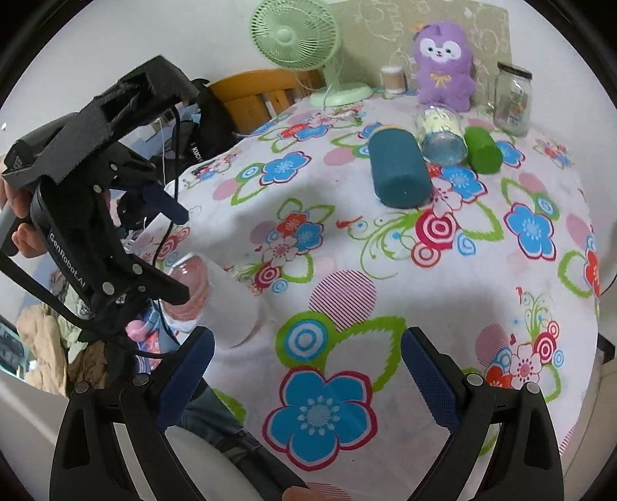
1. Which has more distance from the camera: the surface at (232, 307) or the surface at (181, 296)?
the surface at (232, 307)
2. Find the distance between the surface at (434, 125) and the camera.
23.5 centimeters
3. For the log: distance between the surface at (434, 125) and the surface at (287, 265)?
25.6 centimeters
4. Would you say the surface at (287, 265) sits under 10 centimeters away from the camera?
no
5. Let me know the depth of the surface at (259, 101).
79.5 centimeters
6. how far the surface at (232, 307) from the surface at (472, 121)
51.8 centimeters
